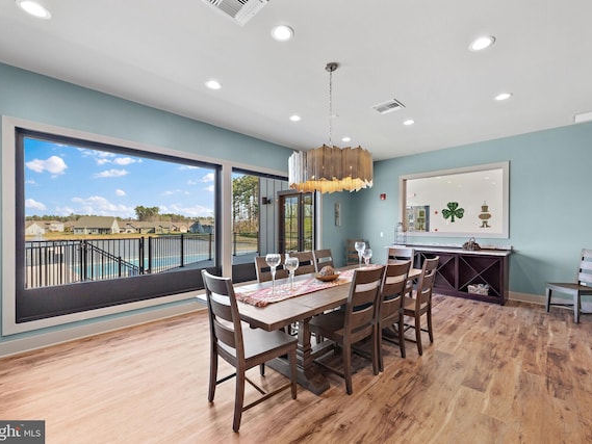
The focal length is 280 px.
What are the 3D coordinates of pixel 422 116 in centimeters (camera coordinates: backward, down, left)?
(-383, -149, -181)

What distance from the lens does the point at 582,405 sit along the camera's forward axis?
6.20 feet

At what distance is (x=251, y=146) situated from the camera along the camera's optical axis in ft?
15.9

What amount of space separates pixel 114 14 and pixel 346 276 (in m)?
2.97

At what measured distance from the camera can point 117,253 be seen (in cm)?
469

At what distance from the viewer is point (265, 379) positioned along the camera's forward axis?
233 centimetres

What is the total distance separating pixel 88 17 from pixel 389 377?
366 centimetres

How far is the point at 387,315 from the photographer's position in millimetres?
2416

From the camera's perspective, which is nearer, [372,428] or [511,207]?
[372,428]

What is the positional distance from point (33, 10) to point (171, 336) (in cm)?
312

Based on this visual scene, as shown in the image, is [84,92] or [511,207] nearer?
[84,92]

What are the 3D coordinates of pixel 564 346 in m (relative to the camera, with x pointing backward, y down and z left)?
(-2.79, 1.32, -2.83)

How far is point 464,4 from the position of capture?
1.84 meters

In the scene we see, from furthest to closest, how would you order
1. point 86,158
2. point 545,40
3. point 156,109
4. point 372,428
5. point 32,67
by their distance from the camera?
point 86,158 → point 156,109 → point 32,67 → point 545,40 → point 372,428

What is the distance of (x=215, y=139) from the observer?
14.3 feet

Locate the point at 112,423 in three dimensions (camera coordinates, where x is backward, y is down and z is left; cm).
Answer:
(-184, 132, 119)

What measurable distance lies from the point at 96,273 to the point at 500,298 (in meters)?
6.29

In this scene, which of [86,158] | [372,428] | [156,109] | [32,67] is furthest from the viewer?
[86,158]

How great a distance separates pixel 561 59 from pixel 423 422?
3259mm

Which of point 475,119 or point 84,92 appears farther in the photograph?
point 475,119

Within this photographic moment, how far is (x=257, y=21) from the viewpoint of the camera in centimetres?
208

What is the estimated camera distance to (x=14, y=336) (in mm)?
2837

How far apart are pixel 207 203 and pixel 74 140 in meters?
1.87
